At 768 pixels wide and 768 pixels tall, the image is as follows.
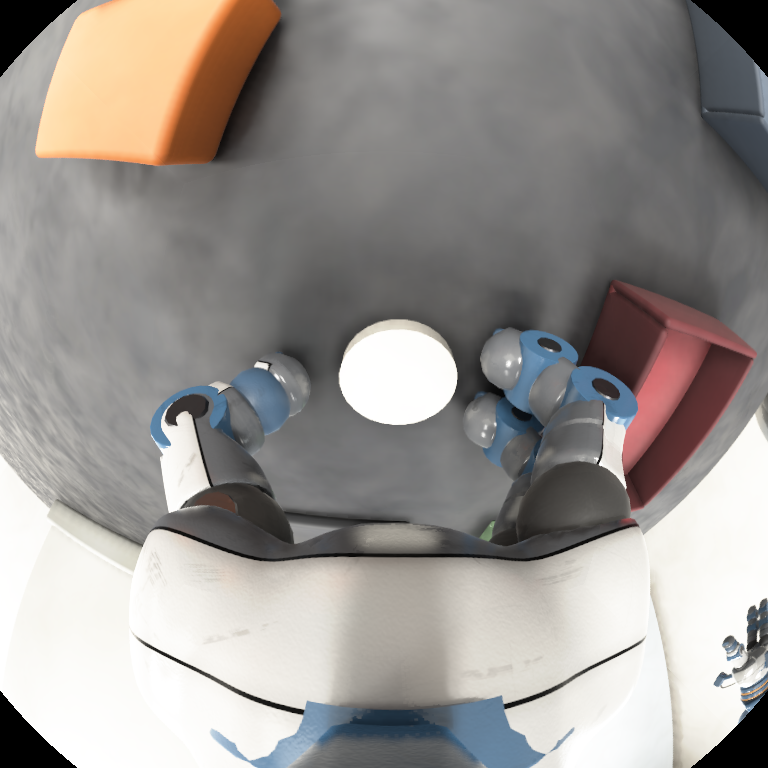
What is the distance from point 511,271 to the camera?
89 millimetres

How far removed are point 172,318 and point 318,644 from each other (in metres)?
0.13

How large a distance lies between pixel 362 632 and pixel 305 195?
10.2cm

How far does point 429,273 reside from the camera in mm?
92

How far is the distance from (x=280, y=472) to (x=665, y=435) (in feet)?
0.80

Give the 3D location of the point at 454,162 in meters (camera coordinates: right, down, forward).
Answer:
(0.021, -0.066, 0.069)

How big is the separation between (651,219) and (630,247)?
1.7 cm

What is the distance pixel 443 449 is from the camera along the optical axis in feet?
0.47

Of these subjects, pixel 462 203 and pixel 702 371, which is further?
pixel 702 371

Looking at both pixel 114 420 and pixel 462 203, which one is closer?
pixel 462 203

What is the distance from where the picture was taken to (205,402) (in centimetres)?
7.5

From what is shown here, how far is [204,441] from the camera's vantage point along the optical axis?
0.210 ft

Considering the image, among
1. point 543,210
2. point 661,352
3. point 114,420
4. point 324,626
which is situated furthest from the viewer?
point 114,420

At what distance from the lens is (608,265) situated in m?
0.08

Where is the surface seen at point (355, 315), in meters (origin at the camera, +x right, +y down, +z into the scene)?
(-0.010, -0.024, 0.102)

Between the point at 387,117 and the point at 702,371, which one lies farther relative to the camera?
the point at 702,371

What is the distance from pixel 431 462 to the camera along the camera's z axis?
0.15 metres

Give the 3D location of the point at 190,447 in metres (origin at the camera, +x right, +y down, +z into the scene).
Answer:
(-0.048, 0.016, 0.061)

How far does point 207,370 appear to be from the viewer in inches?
4.67

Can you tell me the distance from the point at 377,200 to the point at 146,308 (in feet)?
0.35

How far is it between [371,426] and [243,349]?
0.07m

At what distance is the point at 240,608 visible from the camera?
2.7 cm

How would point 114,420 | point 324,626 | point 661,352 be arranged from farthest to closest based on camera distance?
point 114,420, point 661,352, point 324,626
